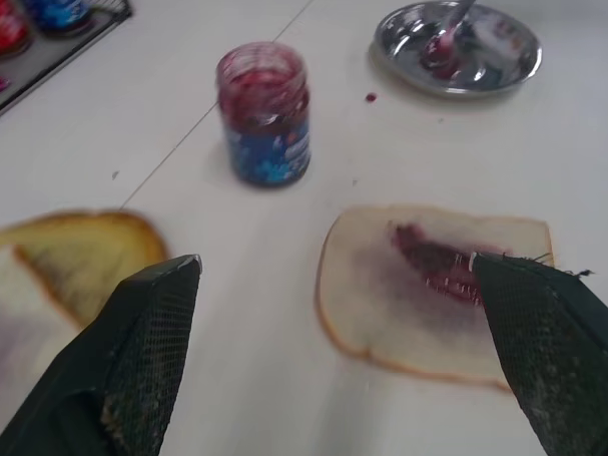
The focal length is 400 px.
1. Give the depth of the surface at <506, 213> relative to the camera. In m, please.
0.262
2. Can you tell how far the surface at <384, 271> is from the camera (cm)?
22.7
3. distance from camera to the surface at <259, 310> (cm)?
23.0
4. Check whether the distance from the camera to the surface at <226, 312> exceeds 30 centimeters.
no
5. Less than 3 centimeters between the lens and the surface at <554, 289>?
no
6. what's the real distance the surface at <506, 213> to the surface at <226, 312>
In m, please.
0.190
